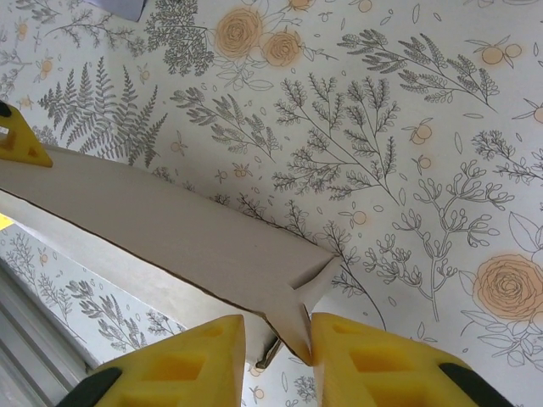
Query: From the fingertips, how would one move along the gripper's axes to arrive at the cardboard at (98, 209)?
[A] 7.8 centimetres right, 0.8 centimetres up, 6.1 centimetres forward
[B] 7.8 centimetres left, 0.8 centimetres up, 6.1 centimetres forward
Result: [B]
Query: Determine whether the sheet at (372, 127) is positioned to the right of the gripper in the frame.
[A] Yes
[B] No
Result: [A]
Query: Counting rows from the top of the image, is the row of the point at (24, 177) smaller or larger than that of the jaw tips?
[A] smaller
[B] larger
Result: [A]
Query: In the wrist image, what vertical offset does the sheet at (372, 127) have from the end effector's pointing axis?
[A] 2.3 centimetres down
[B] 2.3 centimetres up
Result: [B]
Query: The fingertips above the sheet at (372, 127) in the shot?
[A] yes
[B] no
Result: [B]
